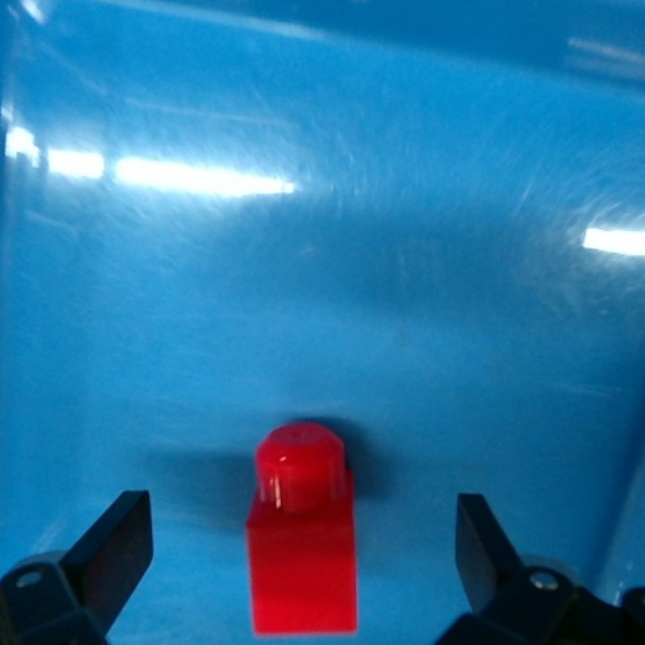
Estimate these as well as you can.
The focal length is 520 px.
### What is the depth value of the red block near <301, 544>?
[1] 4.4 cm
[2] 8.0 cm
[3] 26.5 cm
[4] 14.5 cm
[4] 14.5 cm

